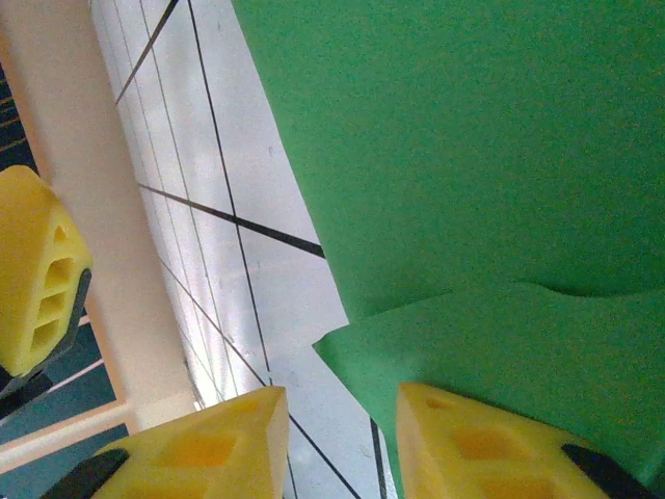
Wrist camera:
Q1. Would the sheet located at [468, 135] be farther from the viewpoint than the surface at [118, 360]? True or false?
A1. false

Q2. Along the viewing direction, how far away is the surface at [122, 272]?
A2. 60.2 cm

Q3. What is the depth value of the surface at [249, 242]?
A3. 18.7 cm

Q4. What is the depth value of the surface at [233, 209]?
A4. 19.5 cm

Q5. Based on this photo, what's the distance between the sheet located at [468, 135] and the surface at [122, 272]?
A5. 63.1 cm

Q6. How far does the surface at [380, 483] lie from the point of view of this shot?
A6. 13.7 cm

